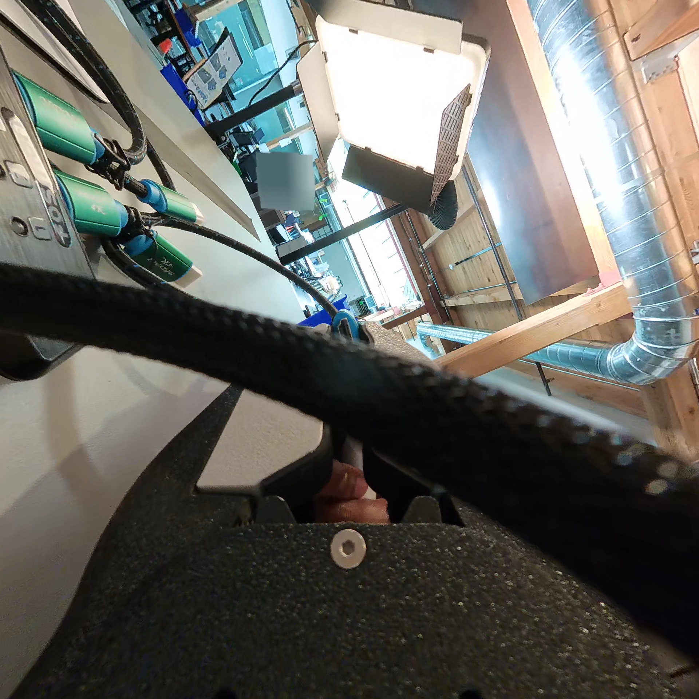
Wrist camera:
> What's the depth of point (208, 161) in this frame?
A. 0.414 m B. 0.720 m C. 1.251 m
A
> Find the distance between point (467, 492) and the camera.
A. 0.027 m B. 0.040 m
B
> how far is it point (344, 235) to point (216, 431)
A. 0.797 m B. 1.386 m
B
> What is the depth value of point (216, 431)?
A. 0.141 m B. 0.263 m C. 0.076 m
C
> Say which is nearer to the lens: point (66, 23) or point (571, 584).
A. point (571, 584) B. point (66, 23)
A
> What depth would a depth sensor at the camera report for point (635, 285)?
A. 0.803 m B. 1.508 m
B
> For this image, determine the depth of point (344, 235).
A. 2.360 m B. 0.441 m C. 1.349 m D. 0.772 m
C
